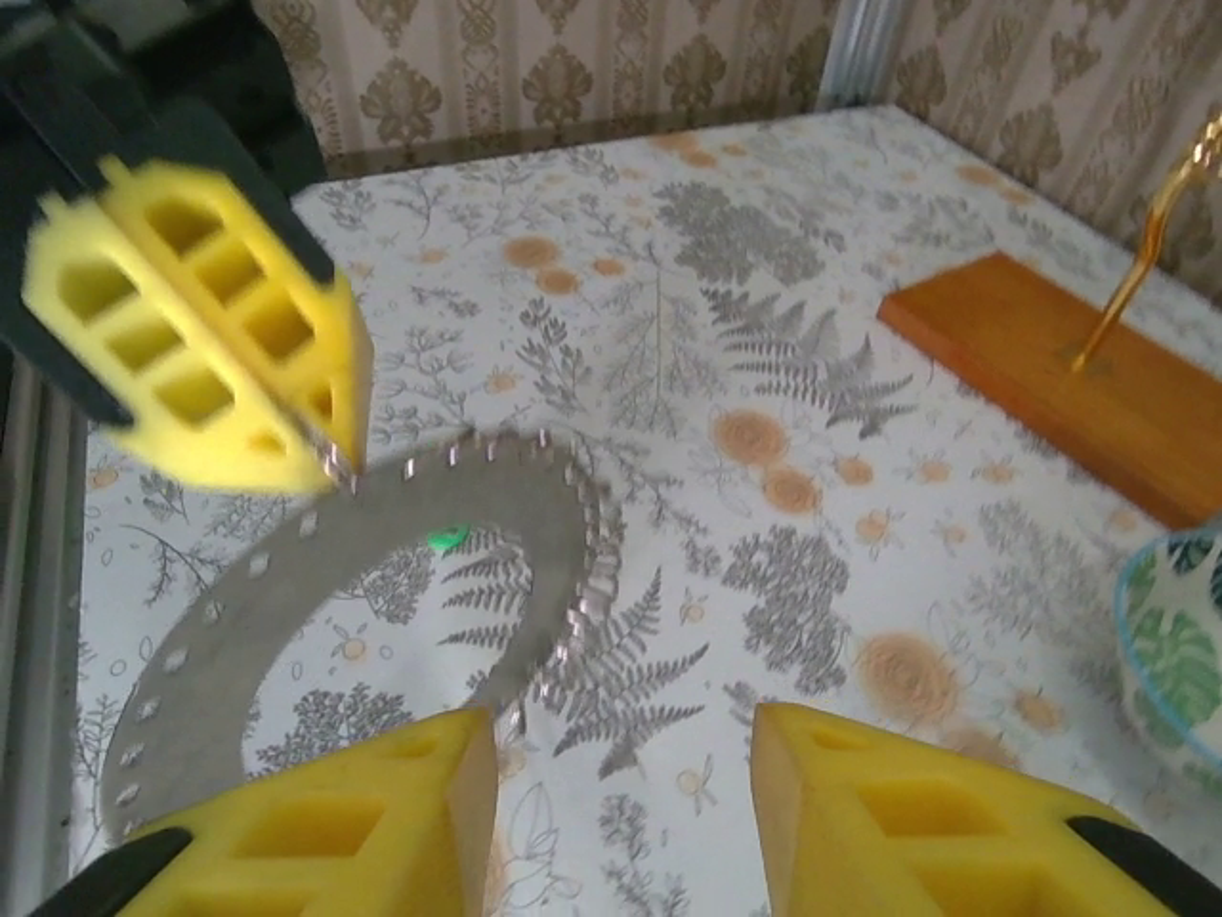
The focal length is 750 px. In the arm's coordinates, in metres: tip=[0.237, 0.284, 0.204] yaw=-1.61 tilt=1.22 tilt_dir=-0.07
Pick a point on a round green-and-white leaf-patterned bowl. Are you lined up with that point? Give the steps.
Round green-and-white leaf-patterned bowl: at (1169, 591)
Spot straight below the gripper: below the image
Offset right in the image ≈ 0.242 m
Offset up in the image ≈ 0.135 m
Image right, in the arm's axes = (cos(yaw), sin(yaw)) = (cos(-1.61), sin(-1.61)) = (-0.039, -0.999)
Image up, in the arm's axes = (-sin(yaw), cos(yaw)) = (0.999, -0.039)
Move = offset right · image right + offset up · image up = 0.242 · (-0.039, -0.999) + 0.135 · (0.999, -0.039) = (0.125, -0.247) m
New position = tip + move = (0.237, 0.284) + (0.125, -0.247) = (0.362, 0.037) m
Distance to move = √(0.125² + (-0.247)²) = 0.277 m
Lined up (within 0.02 m)? 0.277 ≥ 0.02, so no
